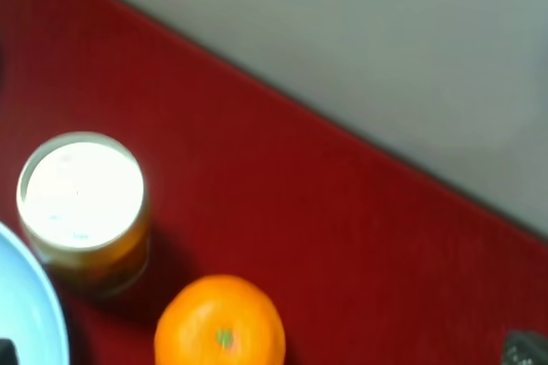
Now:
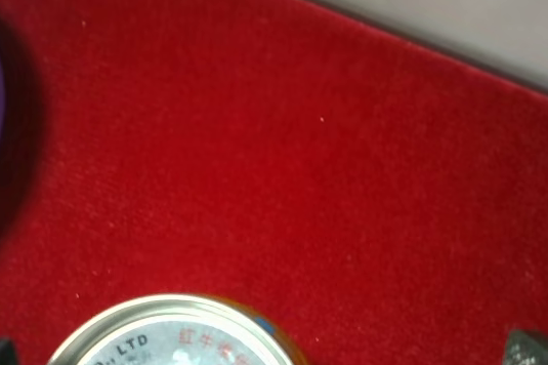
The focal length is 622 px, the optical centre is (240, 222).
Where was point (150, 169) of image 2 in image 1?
[62, 100]
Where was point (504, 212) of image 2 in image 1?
[251, 144]
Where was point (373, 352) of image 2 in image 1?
[178, 205]
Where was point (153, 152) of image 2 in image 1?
[64, 91]
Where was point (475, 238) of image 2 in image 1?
[236, 155]
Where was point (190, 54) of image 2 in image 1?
[91, 41]
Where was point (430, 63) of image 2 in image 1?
[224, 65]
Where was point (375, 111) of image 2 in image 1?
[192, 86]
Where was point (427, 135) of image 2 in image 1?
[218, 102]
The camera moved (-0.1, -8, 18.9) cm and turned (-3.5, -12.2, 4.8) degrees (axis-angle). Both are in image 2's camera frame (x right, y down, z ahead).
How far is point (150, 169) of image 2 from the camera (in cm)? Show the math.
In image 1: (62, 100)
Lens distortion: small
With the camera's turn undone = (62, 100) rotated by (3.5, 12.2, -4.8) degrees = (187, 75)
Parallax in y = 75 − 169 = -94 px
Pixels from centre = 75 − 222 = -147 px
Depth = (focal length × move down − pixels from centre × move ahead) / parallax = (622 × (-8) − (-147) × 18.9) / (-94) = (-4976 − (-2778.3)) / (-94) = -2197.7 / (-94) = 23.4 cm
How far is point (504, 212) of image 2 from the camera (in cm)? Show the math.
In image 1: (251, 144)
Lens distortion: small
With the camera's turn undone = (251, 144) rotated by (3.5, 12.2, -4.8) degrees = (378, 96)
Parallax in x = 378 − 504 = -126 px
Pixels from centre = 378 − 240 = 138 px
Depth = (focal length × move right − pixels from centre × move ahead) / parallax = (622 × (-0.1) − 138 × 18.9) / (-126) = (-62.2 − 2608.2) / (-126) = -2670.4 / (-126) = 21.2 cm
